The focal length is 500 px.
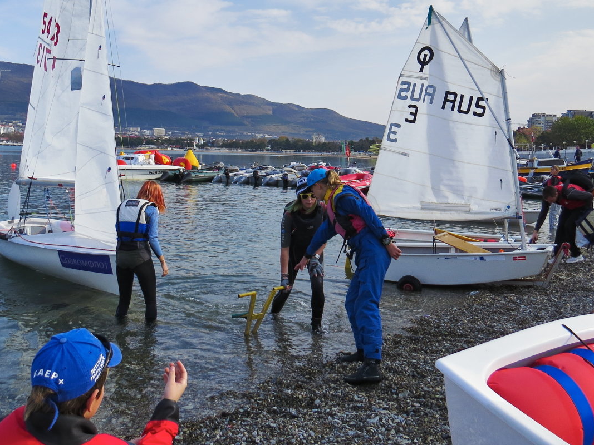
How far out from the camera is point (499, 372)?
2.72 metres

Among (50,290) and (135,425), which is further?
(50,290)

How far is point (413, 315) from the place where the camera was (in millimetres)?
8132

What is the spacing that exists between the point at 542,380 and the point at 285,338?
4.64 metres

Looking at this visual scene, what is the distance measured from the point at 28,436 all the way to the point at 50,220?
11184mm

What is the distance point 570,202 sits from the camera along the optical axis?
34.3 feet

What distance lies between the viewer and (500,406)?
231 cm

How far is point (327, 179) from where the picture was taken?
5293 millimetres

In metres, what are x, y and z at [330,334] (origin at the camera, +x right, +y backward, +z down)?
(0.49, -7.15, 1.61)

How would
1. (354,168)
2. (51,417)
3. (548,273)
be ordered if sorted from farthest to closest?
(354,168), (548,273), (51,417)

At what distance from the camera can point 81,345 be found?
81.0 inches

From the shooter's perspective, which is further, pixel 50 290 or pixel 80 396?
pixel 50 290

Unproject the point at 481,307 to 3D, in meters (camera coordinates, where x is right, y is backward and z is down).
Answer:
(3.07, -8.24, 1.41)

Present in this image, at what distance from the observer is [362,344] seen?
5070mm

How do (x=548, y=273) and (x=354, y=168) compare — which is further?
(x=354, y=168)

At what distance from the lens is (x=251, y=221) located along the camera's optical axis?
21.8 m

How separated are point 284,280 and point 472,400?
14.3ft

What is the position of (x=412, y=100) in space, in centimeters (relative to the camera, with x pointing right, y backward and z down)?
(239, -1027, -253)

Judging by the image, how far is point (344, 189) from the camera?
514 centimetres

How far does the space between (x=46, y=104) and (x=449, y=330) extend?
939 centimetres

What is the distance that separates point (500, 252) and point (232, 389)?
6237mm

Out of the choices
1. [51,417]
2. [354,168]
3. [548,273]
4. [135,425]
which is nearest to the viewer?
[51,417]

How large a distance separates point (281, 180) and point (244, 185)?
3.50m
